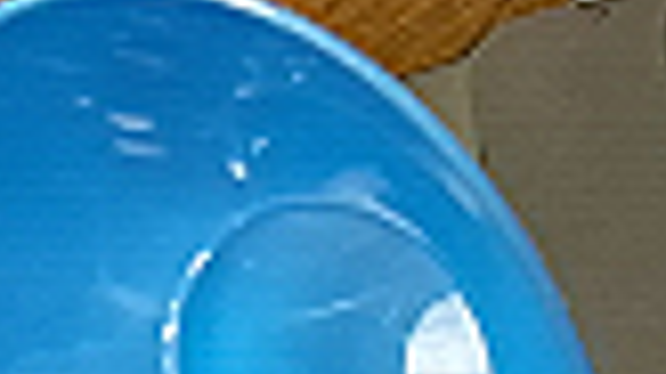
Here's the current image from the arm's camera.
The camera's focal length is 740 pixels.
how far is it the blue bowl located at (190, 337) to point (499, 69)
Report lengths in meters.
Around 0.347 m.
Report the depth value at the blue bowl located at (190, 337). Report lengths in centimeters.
Looks like 19.3 cm.
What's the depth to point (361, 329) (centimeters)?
I'd say 18.1 cm.
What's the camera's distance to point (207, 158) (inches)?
Depth: 6.8 in.
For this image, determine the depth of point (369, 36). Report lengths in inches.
Around 30.3 in.
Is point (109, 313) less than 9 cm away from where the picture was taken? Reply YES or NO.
NO
